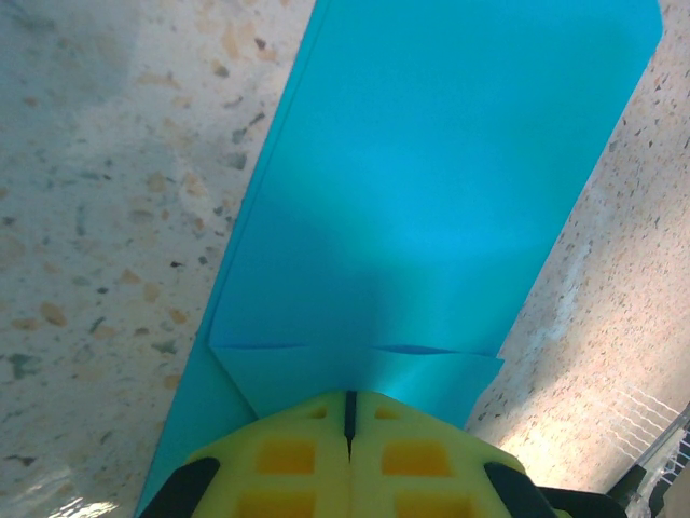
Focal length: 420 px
**Question:** Tell me how far it is between the surface at 165,384 and the surface at 225,338. Tell me briefly.
**Answer:** Close to 11 millimetres.

**Question:** what is distance of the surface at 225,338 to the camera
Tell me briefly.
**Answer:** Around 68 millimetres.

**Question:** Which of the surface at 276,390 and the surface at 496,363 is at the front, depth-wise? Answer in a sentence.
**Answer:** The surface at 276,390 is closest.

**Question:** Of the two, the surface at 604,152 and the surface at 165,384, which is closest to the camera? Answer in a sentence.
**Answer:** That would be the surface at 165,384.

**Question:** Depth comparison between the surface at 522,220 and the surface at 214,179: which is farther? Answer in a sentence.
**Answer:** My answer is the surface at 522,220.

**Question:** Straight-line distance, the surface at 276,390 to the surface at 214,179? Tell me briefly.
**Answer:** About 42 millimetres apart.

